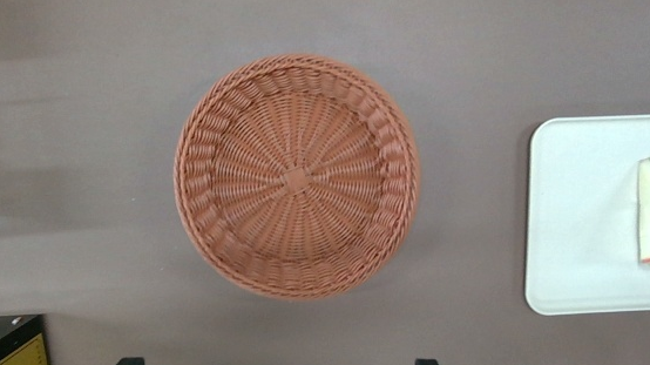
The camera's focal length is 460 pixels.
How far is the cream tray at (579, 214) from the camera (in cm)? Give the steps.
Physical size ~ 26.6 cm
Edges: (607, 116), (607, 311)
Size in pixels = 311 - 116 = 195 px
Depth = focal length * physical size / size in pixels = 460 * 26.6 / 195 = 62.7 cm
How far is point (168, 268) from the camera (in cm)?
61.3
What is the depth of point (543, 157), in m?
0.59
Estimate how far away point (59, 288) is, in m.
0.61
